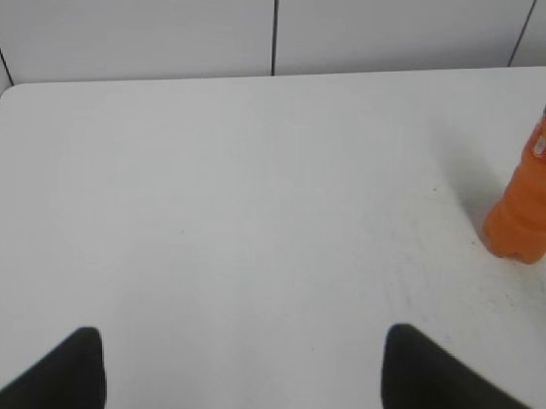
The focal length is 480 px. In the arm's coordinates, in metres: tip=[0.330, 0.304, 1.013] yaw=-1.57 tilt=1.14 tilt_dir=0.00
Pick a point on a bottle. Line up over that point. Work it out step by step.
Bottle: pixel (517, 225)
Going straight down, the gripper lands: below the image
Error right in the image ≈ 0.245 m
Error up in the image ≈ 0.239 m
Image right, in the arm's axes = (cos(yaw), sin(yaw)) = (cos(-1.57), sin(-1.57)) = (0.001, -1.000)
Image up, in the arm's axes = (-sin(yaw), cos(yaw)) = (1.000, 0.001)
Move = error right · image right + error up · image up = 0.245 · (0.001, -1.000) + 0.239 · (1.000, 0.001) = (0.239, -0.245) m
Target = tip + move = (0.330, 0.304) + (0.239, -0.245) = (0.569, 0.059) m
Distance to move = √(0.239² + (-0.245)²) = 0.342 m
Lined up before the move (within 0.02 m)? 0.342 ≥ 0.02, so no
